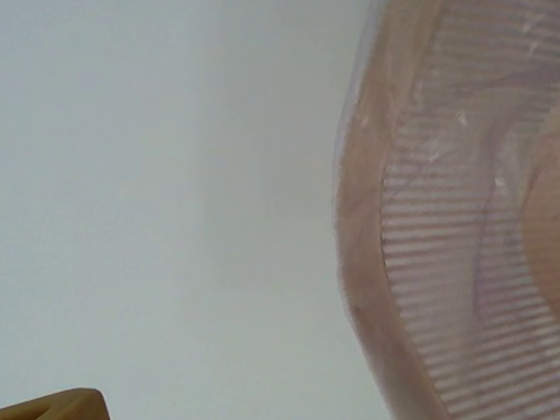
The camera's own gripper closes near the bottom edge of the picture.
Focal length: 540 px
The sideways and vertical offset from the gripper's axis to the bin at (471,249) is 2.6 inches to the right and 2.2 inches down.
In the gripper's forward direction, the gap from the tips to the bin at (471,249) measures 6.3 inches.
